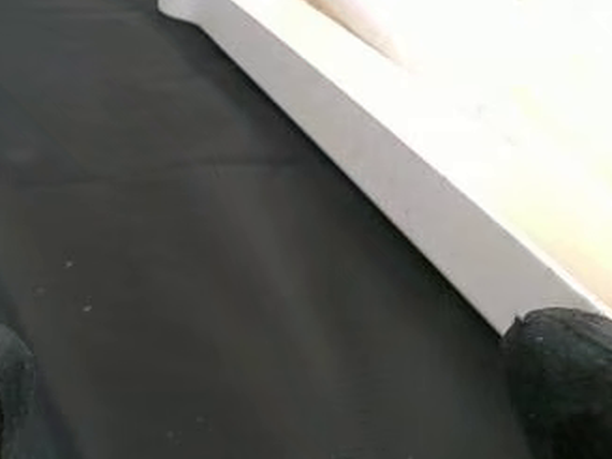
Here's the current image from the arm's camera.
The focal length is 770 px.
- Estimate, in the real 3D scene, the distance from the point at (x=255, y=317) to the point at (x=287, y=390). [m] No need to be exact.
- 0.03 m
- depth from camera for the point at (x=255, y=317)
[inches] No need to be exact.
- 9 in
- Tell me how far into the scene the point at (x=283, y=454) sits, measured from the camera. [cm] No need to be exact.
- 19 cm
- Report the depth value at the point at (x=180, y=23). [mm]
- 463 mm
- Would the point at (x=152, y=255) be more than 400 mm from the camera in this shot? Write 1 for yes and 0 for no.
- 0
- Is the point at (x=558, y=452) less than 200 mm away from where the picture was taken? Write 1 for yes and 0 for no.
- 1
